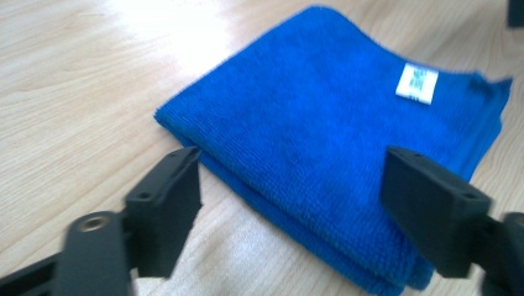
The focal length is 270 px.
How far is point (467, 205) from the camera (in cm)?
6.3
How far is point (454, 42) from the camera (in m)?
0.217
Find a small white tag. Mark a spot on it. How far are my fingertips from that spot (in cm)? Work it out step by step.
Where the fingertips would meet: pixel (285, 165), depth ≈ 11.4 cm
Small white tag: pixel (415, 89), depth ≈ 16.3 cm
Forward = object depth - fingertip depth = 16.3 - 11.4 = 4.9 cm
Right of the fingertips ≈ 8.4 cm
Down from the fingertips ≈ -4.4 cm
Total distance = sqrt(forward^2 + right^2 + down^2) = sqrt(4.9^2 + 8.4^2 + (-4.4)^2) = 10.7 cm
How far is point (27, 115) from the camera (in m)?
0.166
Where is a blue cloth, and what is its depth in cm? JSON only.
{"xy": [293, 115], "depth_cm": 14.3}
